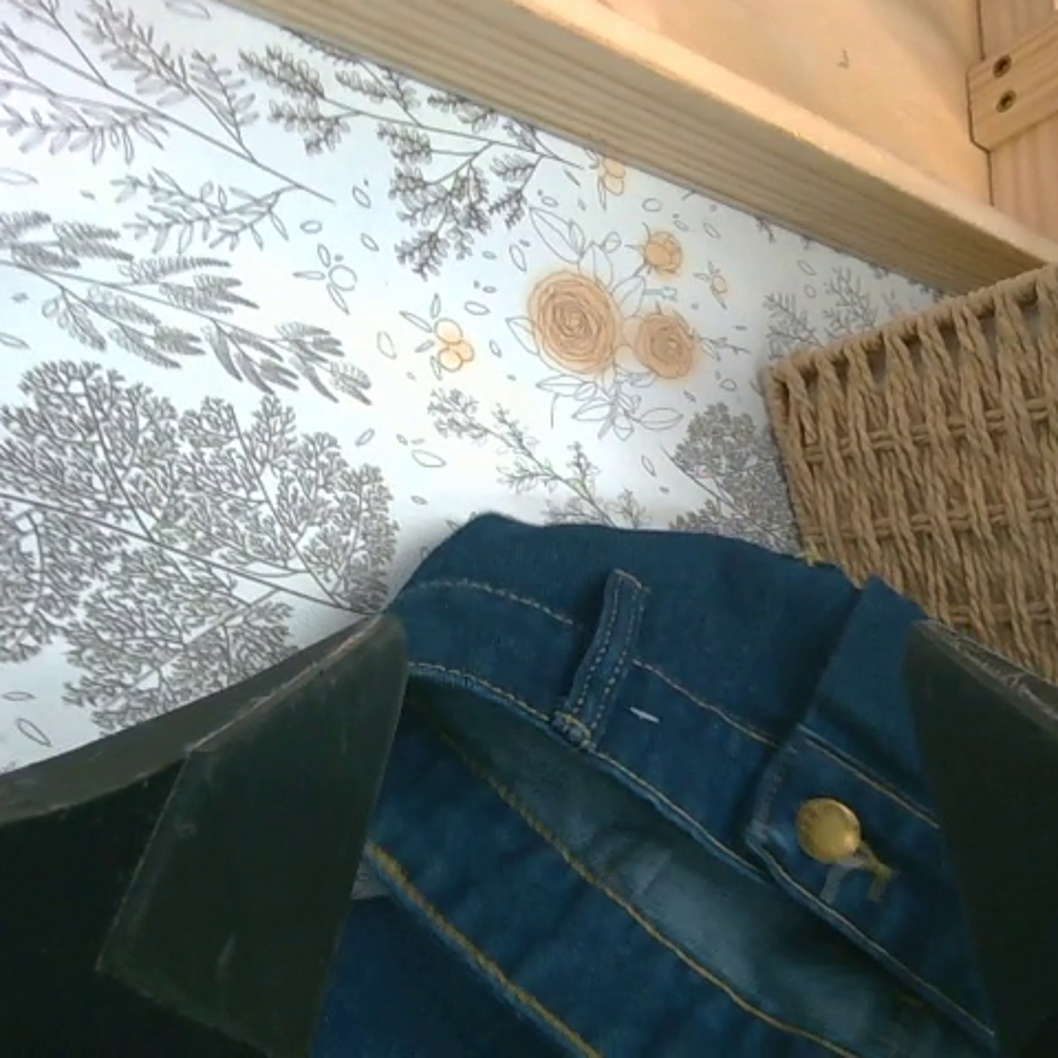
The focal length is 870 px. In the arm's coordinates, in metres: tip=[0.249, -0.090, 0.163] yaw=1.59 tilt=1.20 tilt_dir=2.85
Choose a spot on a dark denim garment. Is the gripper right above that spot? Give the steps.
Dark denim garment: pixel (547, 805)
Spot straight below the gripper: (446, 664)
Offset right in the picture ≈ 0.033 m
Offset up in the picture ≈ -0.036 m
Picture right, in the arm's axes = (cos(yaw), sin(yaw)) = (cos(1.59), sin(1.59)) = (-0.019, 1.000)
Picture up, in the arm's axes = (-sin(yaw), cos(yaw)) = (-1.000, -0.019)
Move = offset right · picture right + offset up · picture up = 0.033 · (-0.019, 1.000) + (-0.036) · (-1.000, -0.019) = (0.035, 0.034) m
New position = tip + move = (0.249, -0.090) + (0.035, 0.034) = (0.284, -0.056) m
Distance to move = √(0.035² + 0.034²) = 0.049 m
Lined up (within 0.02 m)? 0.049 ≥ 0.02, so no
